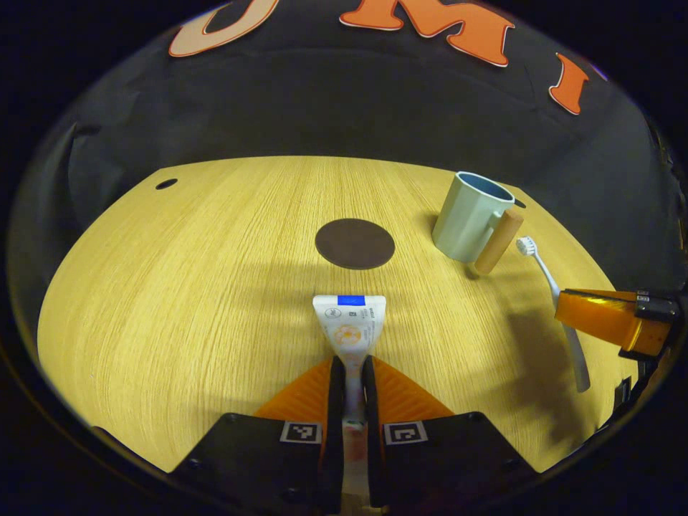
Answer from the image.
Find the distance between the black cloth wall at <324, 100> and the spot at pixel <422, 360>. About 19.8 inches
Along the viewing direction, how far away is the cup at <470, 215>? About 8.5 inches
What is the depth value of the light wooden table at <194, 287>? About 8.0 inches
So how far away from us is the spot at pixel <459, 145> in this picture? About 17.2 inches
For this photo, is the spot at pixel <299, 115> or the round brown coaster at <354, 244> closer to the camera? The round brown coaster at <354, 244>
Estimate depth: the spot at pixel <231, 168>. About 16.8 inches
